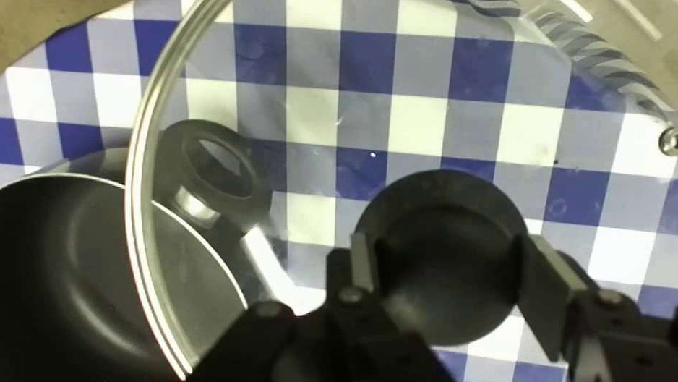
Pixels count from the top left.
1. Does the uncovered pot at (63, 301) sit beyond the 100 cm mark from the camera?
no
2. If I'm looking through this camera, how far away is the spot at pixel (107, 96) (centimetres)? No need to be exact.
44 cm
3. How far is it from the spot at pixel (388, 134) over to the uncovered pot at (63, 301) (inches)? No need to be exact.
14 in
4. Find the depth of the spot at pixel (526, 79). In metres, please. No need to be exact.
0.37 m
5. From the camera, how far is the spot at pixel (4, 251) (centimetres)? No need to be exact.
44 cm
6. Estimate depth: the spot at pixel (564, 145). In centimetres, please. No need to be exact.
38 cm
